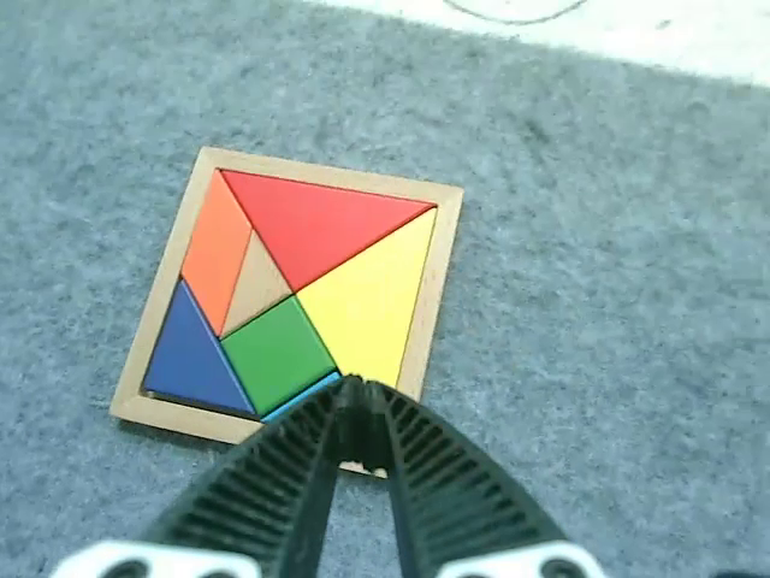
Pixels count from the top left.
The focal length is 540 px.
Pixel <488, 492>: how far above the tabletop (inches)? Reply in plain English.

It's 4.8 inches up.

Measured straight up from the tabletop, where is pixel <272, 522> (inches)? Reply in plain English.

Its height is 5.1 inches.

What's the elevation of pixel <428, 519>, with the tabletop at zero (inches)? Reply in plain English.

Its height is 5.0 inches.

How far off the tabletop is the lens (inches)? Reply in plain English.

The camera is at 8.6 inches.

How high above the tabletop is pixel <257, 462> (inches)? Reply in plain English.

Its height is 4.8 inches.

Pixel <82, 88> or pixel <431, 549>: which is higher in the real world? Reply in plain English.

Pixel <431, 549> is higher.

